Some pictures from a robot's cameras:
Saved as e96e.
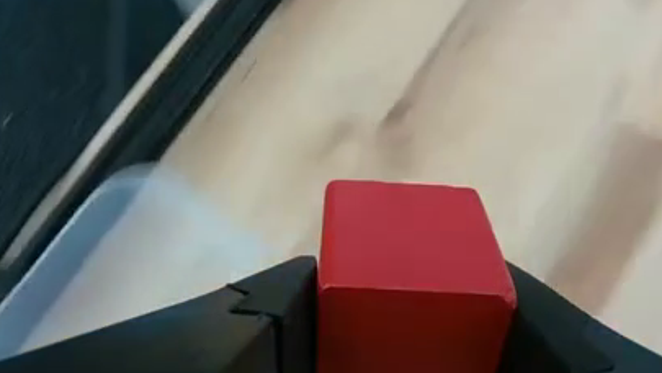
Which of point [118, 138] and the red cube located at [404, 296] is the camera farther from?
Point [118, 138] is farther.
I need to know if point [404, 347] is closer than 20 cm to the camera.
Yes
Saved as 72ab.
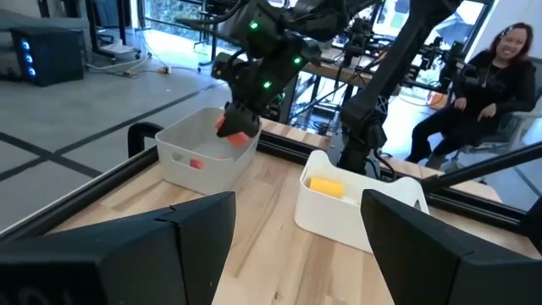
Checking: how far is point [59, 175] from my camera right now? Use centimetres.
About 168.7 cm.
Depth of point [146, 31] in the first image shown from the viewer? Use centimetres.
It's roughly 71.3 cm from the lens.
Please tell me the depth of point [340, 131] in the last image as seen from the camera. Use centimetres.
Somewhere near 74.4 cm.
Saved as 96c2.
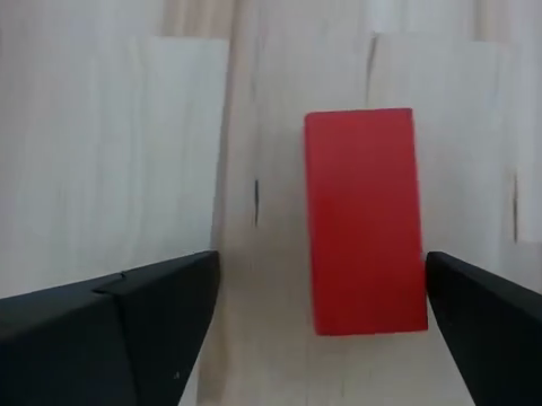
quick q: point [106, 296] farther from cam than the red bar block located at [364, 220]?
No
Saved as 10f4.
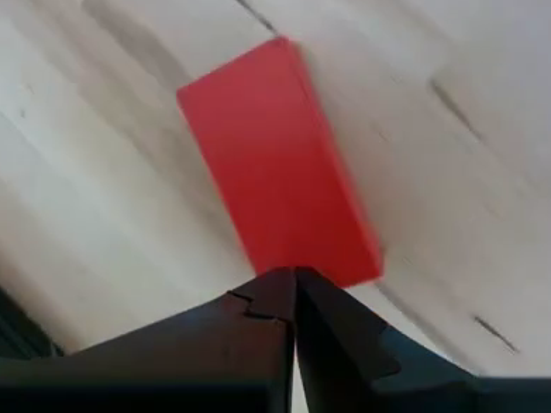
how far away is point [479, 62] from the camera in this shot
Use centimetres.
Looks like 10.8 cm.
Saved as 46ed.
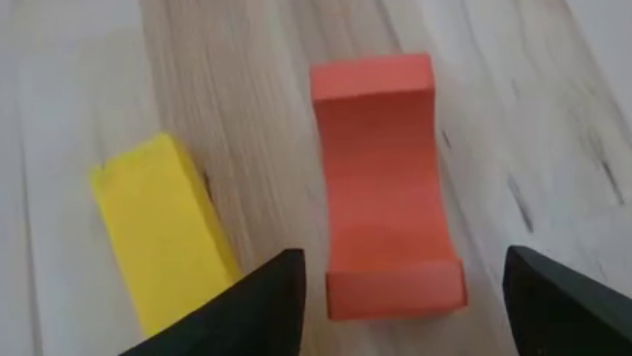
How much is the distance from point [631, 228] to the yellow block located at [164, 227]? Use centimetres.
Roughly 12.2 cm.
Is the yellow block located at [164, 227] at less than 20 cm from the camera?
Yes
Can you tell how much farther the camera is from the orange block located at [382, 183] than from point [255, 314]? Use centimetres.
About 5.8 cm.
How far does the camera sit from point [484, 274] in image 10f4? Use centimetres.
Roughly 11.9 cm.
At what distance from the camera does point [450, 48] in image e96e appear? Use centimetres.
Somewhere near 29.0 cm.
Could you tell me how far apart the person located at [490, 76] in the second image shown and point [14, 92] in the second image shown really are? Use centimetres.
It comes to 400.5 cm.
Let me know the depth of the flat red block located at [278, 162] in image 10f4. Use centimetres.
It's 11.0 cm away.
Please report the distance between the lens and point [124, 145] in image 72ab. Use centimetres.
211.8 cm from the camera.
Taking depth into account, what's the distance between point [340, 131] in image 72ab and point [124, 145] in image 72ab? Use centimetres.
Somewhere around 191.6 cm.
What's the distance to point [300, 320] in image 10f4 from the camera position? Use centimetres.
Close to 9.1 cm.
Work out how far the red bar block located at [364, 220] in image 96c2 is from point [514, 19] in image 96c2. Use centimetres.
My estimate is 8.5 cm.
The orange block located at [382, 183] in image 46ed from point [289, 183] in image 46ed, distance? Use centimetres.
Around 2.8 cm, point to point.
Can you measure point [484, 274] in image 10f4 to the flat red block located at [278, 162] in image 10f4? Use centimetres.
Straight line: 6.0 cm.
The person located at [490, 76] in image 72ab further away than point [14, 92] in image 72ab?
No
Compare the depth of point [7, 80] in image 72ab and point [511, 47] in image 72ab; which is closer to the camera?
Point [511, 47] in image 72ab is closest.
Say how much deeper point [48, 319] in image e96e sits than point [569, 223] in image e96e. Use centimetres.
About 4.1 cm further away.
